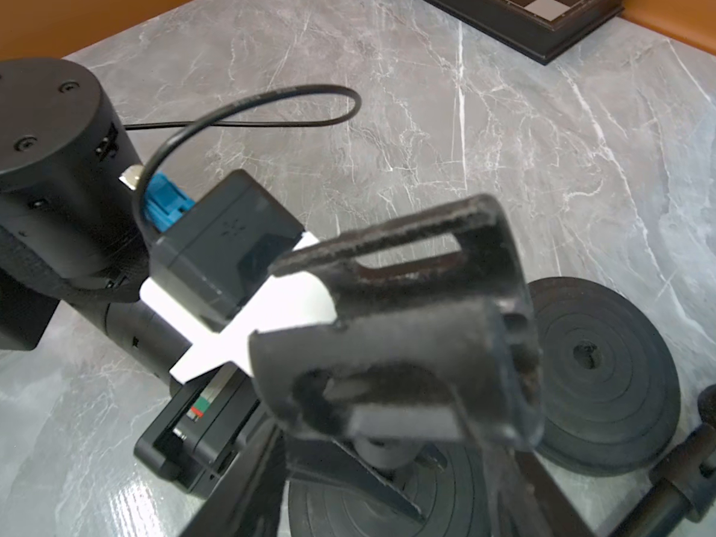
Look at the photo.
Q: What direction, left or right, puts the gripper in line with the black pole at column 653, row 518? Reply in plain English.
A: Relative to the end effector, the black pole at column 653, row 518 falls on the right.
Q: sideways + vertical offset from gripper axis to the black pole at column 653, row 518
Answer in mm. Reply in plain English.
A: Aligning the claw with the black pole at column 653, row 518 in the gripper frame takes 130 mm right and 127 mm down.
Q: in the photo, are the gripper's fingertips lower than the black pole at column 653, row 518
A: No.
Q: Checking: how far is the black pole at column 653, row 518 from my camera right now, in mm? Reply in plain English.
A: From the lens, the black pole at column 653, row 518 is about 199 mm away.
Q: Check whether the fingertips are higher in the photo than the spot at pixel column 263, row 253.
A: No.
